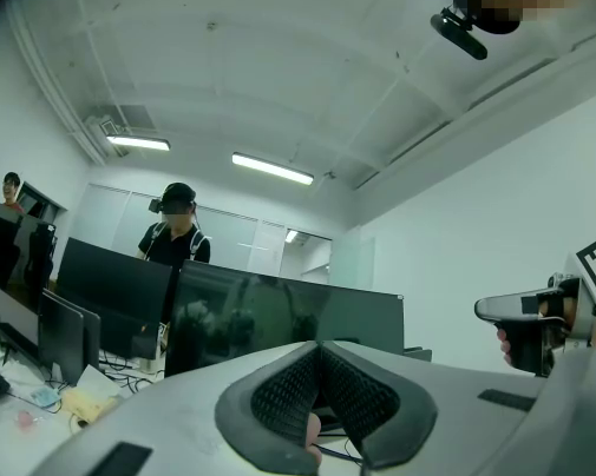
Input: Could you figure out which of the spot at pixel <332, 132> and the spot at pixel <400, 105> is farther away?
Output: The spot at pixel <332, 132>
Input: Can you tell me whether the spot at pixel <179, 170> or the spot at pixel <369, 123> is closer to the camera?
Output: The spot at pixel <369, 123>
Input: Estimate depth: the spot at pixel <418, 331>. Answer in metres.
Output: Roughly 1.33 m
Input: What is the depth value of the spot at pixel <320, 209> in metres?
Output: Roughly 3.37 m
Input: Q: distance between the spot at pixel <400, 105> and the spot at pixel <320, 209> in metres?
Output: Roughly 2.14 m
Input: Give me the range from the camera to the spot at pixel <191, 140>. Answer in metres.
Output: Roughly 2.97 m
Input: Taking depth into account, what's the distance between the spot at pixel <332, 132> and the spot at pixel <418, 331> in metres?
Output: Roughly 2.90 m
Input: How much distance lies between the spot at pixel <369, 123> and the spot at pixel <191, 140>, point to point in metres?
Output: Roughly 3.11 m
